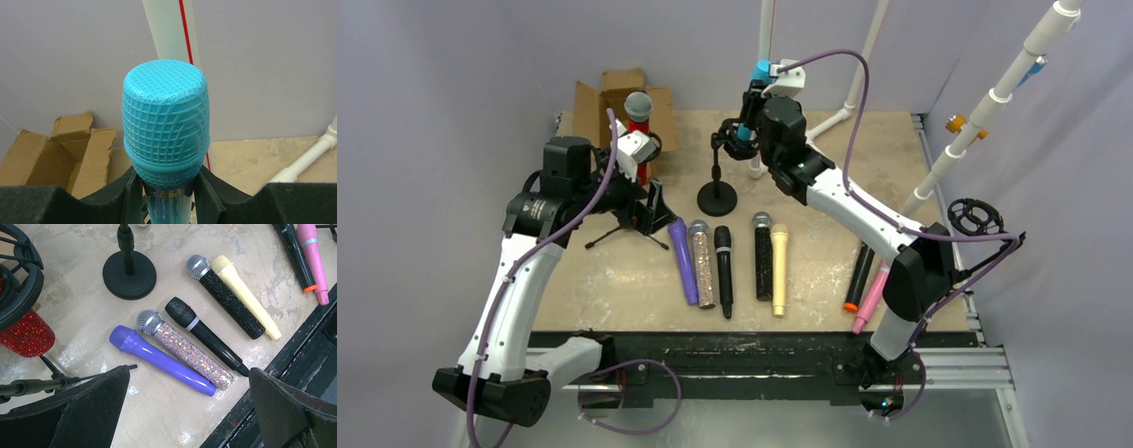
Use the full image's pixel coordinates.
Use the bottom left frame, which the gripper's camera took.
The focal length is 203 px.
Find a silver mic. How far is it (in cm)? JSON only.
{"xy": [192, 355], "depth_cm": 40.2}
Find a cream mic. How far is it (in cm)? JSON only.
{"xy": [248, 296], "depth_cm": 45.8}
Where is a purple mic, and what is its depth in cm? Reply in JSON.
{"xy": [163, 363], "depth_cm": 39.2}
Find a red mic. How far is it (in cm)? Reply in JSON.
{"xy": [25, 334], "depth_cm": 18.1}
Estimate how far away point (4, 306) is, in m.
0.133
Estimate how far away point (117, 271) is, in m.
0.413
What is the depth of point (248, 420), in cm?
44.7
